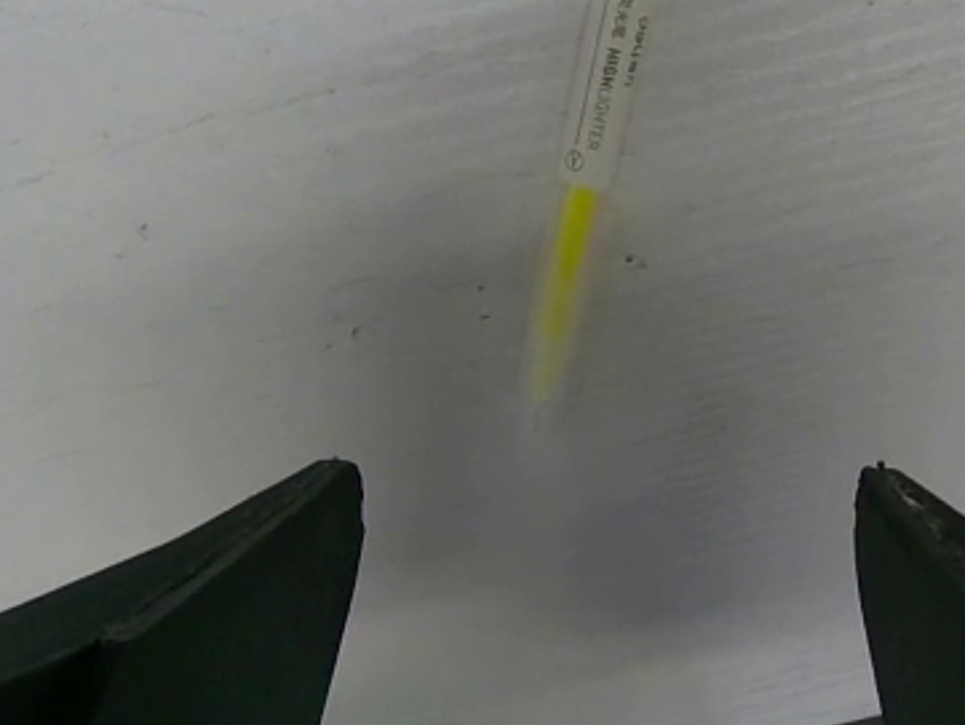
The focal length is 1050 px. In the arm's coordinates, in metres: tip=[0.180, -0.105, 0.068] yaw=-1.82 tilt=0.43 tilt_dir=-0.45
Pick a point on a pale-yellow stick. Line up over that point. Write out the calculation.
Pale-yellow stick: pixel (605, 38)
Spot straight below the gripper: (587, 319)
Offset right in the picture ~ 0.004 m
Offset up in the picture ~ 0.053 m
Picture right, in the arm's axes = (cos(yaw), sin(yaw)) = (cos(-1.82), sin(-1.82)) = (-0.247, -0.969)
Picture up, in the arm's axes = (-sin(yaw), cos(yaw)) = (0.969, -0.247)
Move = offset right * picture right + offset up * picture up = 0.004 * (-0.247, -0.969) + 0.053 * (0.969, -0.247) = (0.050, -0.017) m
Target = tip + move = (0.180, -0.105) + (0.050, -0.017) = (0.230, -0.122) m
Distance to move = sqrt(0.050**2 + (-0.017)**2) = 0.053 m
Lined up before moving (within 0.02 m)? 0.053 >= 0.02, so no
